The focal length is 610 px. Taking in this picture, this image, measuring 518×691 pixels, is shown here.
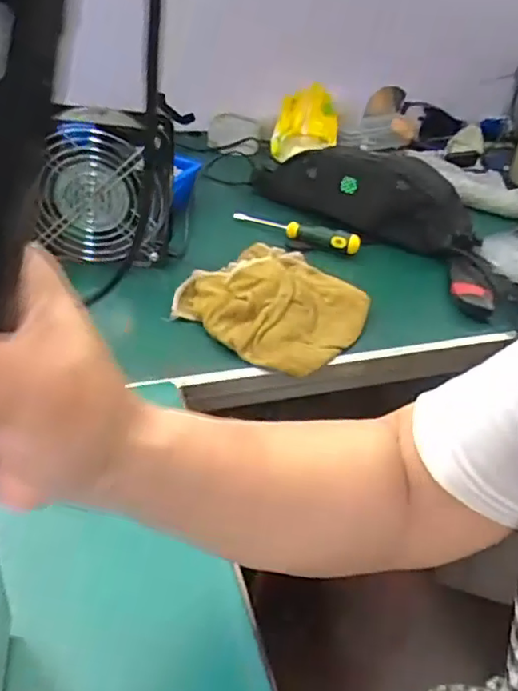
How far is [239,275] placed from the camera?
0.57 metres

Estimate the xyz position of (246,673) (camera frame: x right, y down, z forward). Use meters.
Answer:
(-0.006, 0.162, 0.319)

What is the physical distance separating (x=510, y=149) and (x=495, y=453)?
942 mm

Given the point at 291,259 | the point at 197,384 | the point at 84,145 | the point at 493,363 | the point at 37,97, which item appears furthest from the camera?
the point at 291,259

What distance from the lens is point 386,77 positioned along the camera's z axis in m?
1.64

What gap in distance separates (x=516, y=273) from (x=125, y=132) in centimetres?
42.3

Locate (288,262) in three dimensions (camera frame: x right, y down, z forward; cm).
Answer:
(3.1, -8.8, 63.7)

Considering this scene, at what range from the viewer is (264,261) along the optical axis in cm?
58.4

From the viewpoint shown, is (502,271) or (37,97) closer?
(37,97)

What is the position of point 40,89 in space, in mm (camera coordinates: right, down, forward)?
(-53, -62, 143)

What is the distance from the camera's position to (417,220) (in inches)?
27.58

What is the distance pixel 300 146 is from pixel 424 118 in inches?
11.25

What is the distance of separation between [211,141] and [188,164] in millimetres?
173

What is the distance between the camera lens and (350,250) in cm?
69.5

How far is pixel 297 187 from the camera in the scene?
0.79 meters

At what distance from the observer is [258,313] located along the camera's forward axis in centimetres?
54.4

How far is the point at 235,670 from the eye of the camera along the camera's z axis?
0.32m

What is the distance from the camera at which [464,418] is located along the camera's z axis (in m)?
0.29

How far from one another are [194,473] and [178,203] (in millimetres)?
532

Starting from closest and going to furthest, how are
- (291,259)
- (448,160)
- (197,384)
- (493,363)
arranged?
(493,363) → (197,384) → (291,259) → (448,160)

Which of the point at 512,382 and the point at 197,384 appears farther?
the point at 197,384

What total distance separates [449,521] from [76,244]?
466 mm

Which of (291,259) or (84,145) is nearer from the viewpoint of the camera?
(84,145)
